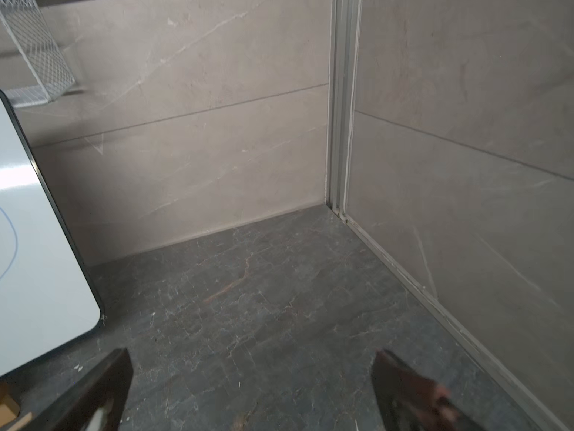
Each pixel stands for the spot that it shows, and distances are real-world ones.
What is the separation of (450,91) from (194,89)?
1.199 feet

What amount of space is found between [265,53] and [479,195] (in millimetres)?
367

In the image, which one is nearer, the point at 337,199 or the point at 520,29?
the point at 520,29

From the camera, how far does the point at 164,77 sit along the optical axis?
0.382m

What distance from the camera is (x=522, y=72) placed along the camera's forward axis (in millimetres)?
273

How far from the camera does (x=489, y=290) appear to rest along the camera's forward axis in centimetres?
34.0

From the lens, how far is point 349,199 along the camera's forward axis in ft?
1.816

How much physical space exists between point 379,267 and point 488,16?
30.8 cm

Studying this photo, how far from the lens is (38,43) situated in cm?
28.1

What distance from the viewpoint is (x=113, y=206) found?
0.427 metres

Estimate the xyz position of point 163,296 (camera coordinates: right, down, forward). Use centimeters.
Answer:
(-20.4, 12.5, 38.6)

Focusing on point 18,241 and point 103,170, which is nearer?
point 18,241

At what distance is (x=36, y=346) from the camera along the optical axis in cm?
24.7

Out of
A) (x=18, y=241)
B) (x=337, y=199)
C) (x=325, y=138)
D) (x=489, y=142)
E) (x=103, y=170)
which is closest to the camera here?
(x=18, y=241)

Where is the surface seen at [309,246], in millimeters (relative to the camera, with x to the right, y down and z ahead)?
(38, 54, 470)

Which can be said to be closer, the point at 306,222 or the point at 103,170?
the point at 103,170

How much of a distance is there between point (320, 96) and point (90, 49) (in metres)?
0.382

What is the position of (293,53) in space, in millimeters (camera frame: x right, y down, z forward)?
(9, -264, 442)

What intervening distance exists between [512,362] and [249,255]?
14.49 inches

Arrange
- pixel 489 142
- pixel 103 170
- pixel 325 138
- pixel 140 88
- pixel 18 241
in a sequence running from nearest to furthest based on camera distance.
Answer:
pixel 18 241 → pixel 489 142 → pixel 140 88 → pixel 103 170 → pixel 325 138

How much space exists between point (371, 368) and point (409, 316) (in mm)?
93

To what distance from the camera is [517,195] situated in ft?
0.978

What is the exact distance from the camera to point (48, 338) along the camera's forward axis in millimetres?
252
